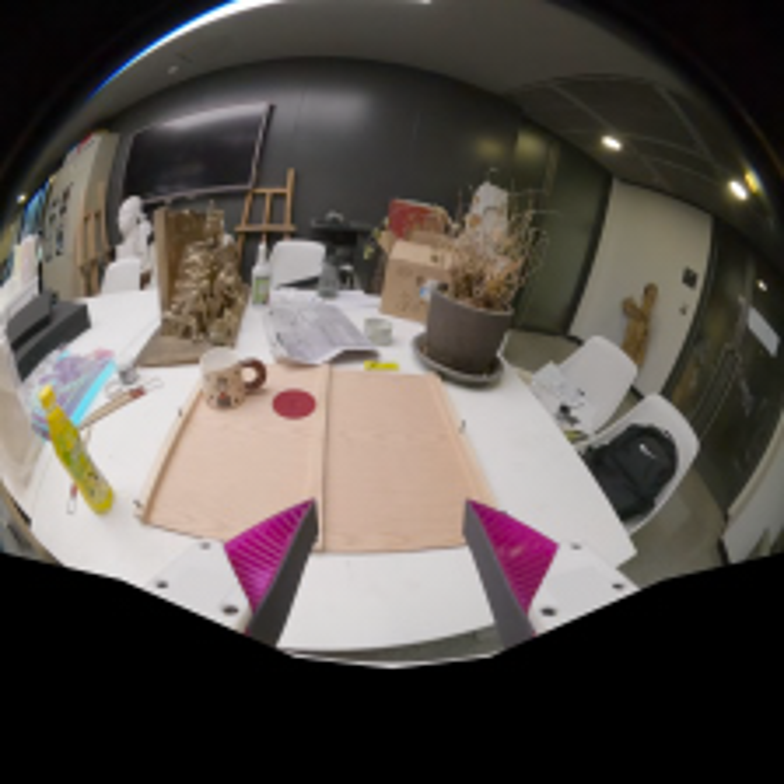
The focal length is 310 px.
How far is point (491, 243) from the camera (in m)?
0.741
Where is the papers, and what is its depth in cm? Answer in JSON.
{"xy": [330, 334], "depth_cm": 86.0}
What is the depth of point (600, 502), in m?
0.508
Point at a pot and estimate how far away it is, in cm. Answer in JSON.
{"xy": [467, 330], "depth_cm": 72.5}
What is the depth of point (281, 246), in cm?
174.7
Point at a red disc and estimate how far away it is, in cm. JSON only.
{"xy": [295, 404], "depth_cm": 60.0}
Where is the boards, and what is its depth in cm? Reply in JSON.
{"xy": [344, 456], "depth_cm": 51.6}
